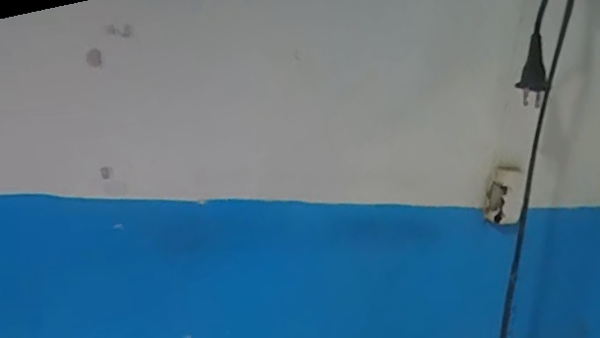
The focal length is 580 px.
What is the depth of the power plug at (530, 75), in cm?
50.8
